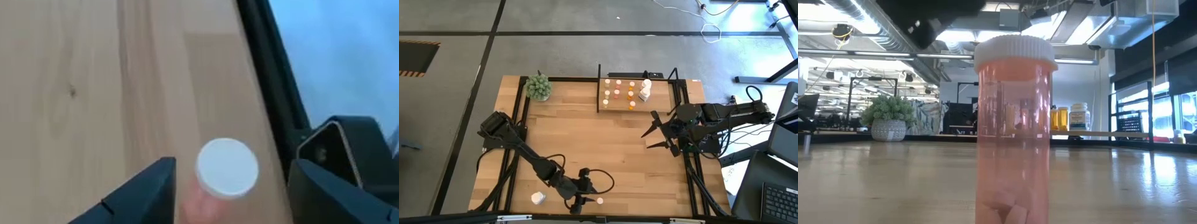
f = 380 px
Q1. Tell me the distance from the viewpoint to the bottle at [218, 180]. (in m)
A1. 0.164 m.

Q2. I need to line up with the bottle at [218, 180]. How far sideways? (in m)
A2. Left: 0.002 m.

